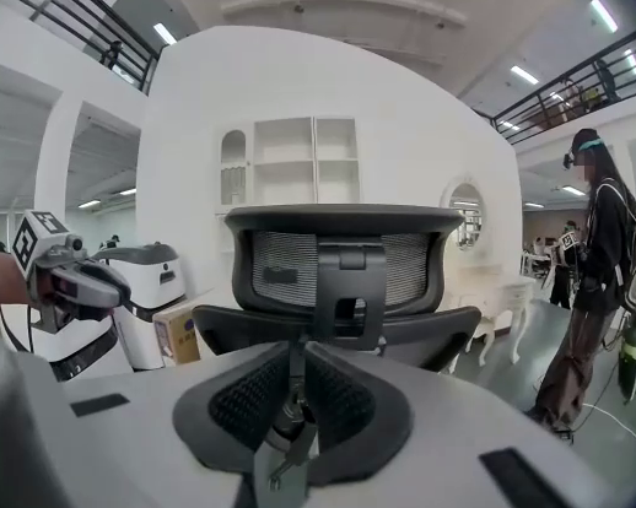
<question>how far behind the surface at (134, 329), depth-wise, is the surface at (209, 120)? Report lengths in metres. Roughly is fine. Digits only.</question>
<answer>0.4</answer>
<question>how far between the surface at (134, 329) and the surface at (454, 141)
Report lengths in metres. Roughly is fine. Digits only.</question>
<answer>2.8</answer>
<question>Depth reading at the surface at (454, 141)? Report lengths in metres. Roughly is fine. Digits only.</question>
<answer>1.3</answer>
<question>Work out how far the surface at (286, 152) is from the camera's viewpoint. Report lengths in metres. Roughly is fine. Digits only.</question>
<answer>1.3</answer>
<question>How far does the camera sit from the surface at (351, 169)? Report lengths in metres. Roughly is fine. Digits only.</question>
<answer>1.2</answer>
